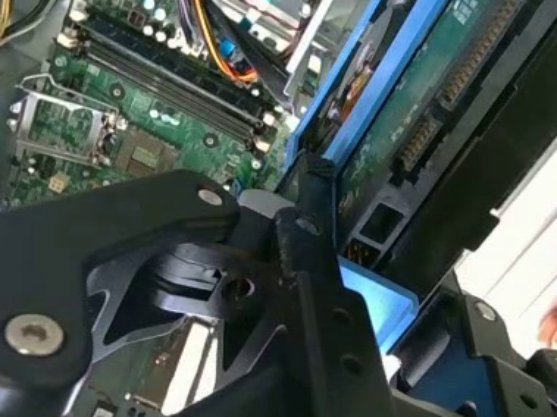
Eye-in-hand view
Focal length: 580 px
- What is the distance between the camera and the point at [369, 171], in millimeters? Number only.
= 136
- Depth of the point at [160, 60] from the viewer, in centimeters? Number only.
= 40.7
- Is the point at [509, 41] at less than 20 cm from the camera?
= Yes
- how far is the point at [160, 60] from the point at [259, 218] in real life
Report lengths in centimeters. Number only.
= 30.9
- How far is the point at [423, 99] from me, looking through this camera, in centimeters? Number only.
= 12.3
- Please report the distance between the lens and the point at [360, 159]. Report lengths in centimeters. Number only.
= 14.6
